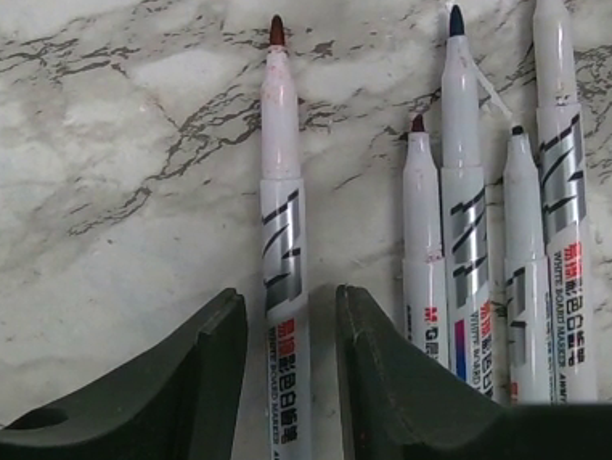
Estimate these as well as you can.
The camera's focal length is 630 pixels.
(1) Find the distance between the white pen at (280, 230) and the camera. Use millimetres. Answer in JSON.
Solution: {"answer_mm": 143}
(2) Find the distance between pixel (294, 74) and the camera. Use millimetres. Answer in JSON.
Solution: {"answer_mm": 145}
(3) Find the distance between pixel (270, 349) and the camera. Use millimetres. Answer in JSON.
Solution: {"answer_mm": 147}
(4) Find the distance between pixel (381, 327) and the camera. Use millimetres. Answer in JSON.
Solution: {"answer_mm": 114}
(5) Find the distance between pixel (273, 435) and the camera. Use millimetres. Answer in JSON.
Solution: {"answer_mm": 150}
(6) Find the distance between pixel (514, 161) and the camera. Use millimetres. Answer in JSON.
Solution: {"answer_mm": 147}
